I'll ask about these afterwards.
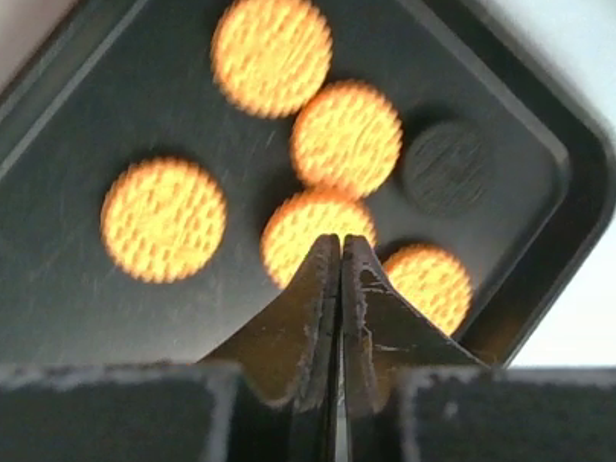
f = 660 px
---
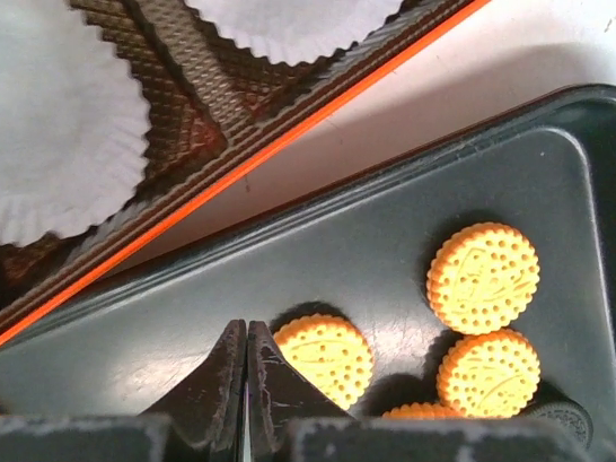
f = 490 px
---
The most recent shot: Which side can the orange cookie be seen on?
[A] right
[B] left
A
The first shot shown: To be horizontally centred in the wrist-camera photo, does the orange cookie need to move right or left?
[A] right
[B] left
A
